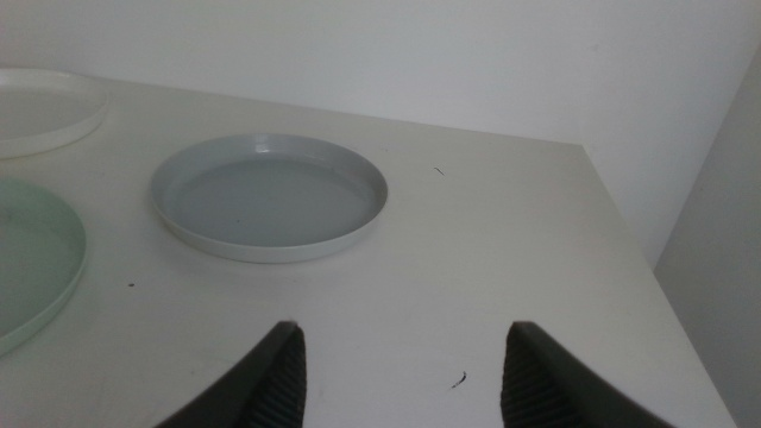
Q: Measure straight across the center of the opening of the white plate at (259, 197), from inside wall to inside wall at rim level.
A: Approximately 17.6 cm
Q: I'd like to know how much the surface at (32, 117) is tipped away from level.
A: Approximately 1°
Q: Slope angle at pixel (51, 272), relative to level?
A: Approximately 1°
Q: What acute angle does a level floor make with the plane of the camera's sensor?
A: Approximately 58°
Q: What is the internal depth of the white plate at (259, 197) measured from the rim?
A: Approximately 1.6 cm
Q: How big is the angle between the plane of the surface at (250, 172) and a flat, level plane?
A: Approximately 1°
